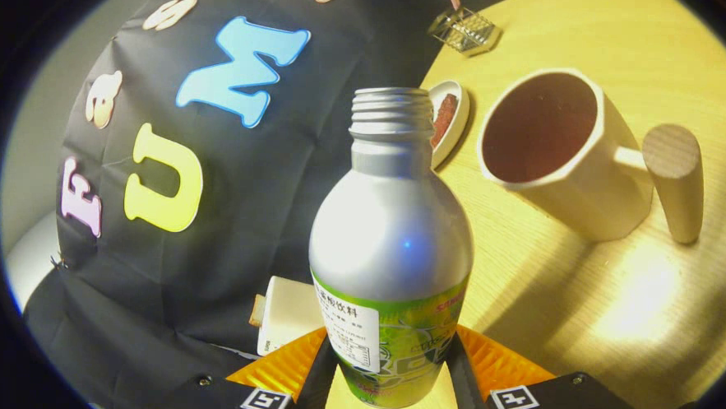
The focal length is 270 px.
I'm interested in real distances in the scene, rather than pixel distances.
distance from point (311,155) to point (301,314) is roughly 43 cm
distance from point (225,85) to point (555,188) is roughly 75 cm
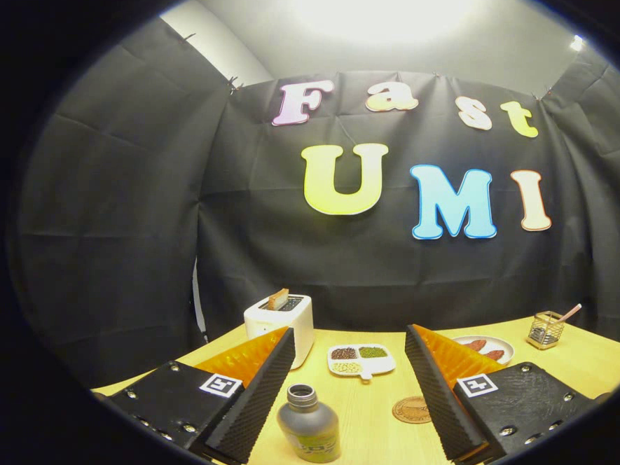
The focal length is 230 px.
distance from point (444,122) to point (380,386) is roughly 101 cm
distance from point (293,210) to point (405,152) is roughly 46 cm
